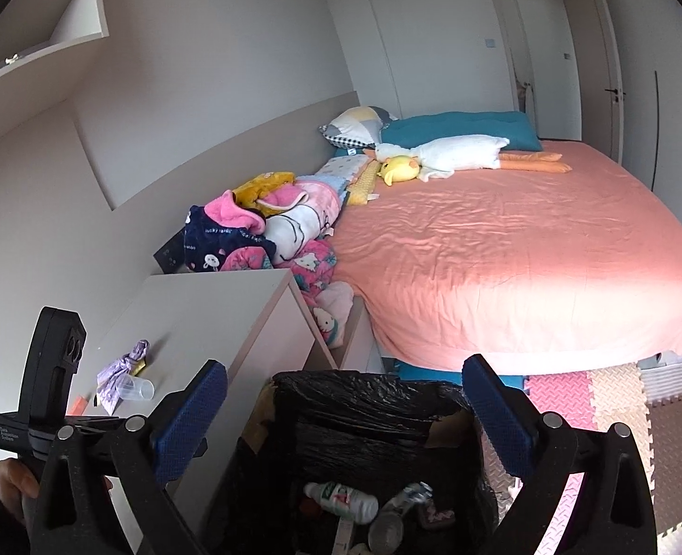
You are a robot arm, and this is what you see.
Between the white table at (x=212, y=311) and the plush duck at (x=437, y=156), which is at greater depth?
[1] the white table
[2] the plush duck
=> 2
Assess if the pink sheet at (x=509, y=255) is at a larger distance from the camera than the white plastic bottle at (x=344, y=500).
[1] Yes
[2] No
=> 1
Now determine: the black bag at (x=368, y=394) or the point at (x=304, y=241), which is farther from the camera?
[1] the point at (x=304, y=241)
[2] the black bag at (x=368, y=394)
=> 1
